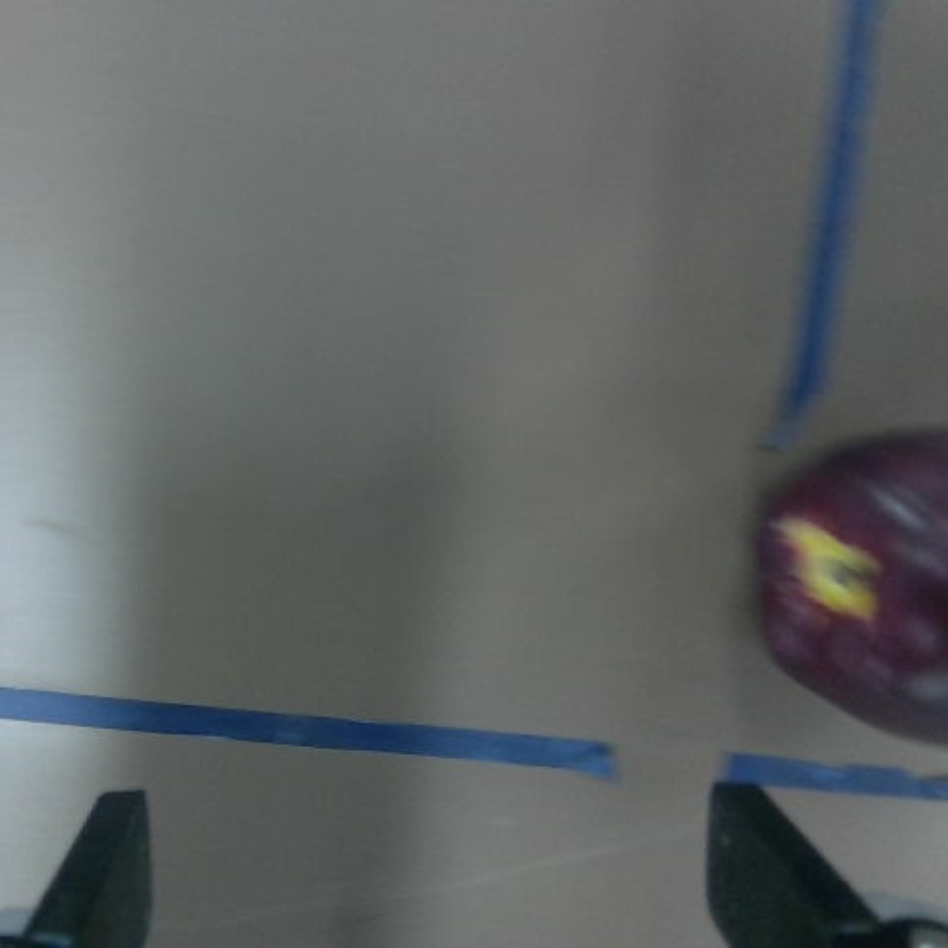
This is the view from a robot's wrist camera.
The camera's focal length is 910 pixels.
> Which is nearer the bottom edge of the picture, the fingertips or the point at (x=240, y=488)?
The fingertips are closer to the bottom edge than the point at (x=240, y=488).
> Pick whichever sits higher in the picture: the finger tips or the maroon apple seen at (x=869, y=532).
The maroon apple seen at (x=869, y=532) is higher in the picture.
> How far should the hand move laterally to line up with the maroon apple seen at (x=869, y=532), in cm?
Approximately 13.8cm right.
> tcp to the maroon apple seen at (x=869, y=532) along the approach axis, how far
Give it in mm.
The maroon apple seen at (x=869, y=532) is 107mm ahead.
